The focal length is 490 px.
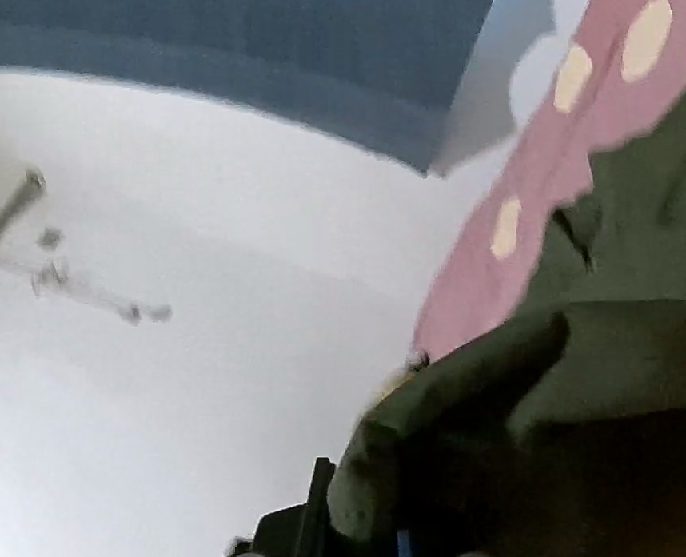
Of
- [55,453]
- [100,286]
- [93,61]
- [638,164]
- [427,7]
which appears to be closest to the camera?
[638,164]

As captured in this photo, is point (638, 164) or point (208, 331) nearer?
point (638, 164)

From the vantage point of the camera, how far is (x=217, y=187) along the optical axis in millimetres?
1434

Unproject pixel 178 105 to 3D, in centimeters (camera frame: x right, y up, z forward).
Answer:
(-43.1, 46.9, 120.0)

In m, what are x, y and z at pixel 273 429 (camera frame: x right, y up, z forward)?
(-0.201, -0.424, 1.339)

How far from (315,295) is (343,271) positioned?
0.119 metres

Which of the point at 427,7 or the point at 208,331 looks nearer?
the point at 427,7

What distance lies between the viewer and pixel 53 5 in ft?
2.801

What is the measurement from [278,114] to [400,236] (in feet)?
1.720

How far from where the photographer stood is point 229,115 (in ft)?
3.908

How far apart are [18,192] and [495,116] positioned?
1.699m

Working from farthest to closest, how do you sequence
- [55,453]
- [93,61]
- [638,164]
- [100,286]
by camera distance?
[100,286] → [55,453] → [93,61] → [638,164]

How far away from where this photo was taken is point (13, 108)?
1321mm

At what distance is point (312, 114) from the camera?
0.997 meters

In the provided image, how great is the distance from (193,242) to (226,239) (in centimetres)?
11.6

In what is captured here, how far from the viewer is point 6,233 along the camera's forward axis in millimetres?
1538

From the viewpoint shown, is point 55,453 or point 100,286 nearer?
point 55,453

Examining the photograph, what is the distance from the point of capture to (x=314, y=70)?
893 millimetres

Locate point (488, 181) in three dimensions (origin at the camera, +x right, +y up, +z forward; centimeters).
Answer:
(34.0, 23.6, 111.6)

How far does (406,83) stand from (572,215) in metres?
0.508

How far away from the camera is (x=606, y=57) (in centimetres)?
45.6

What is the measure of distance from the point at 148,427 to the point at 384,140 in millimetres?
992

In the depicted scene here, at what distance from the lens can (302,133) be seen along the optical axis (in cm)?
118.6
